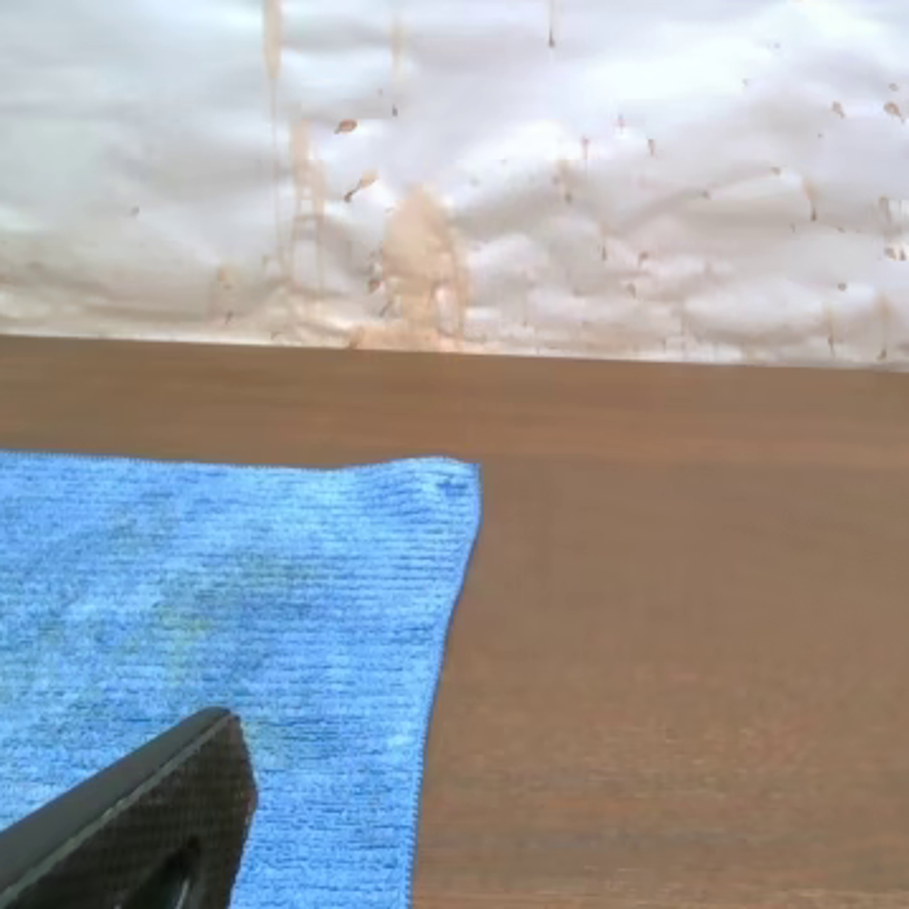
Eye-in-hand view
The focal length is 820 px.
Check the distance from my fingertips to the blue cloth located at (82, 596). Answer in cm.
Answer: From the end effector fingertips to the blue cloth located at (82, 596) it is 34.9 centimeters.
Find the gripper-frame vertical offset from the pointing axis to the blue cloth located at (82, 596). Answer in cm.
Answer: The TCP, moving up or down in the gripper's frame to center on the blue cloth located at (82, 596), needs to go 14.6 centimeters down.
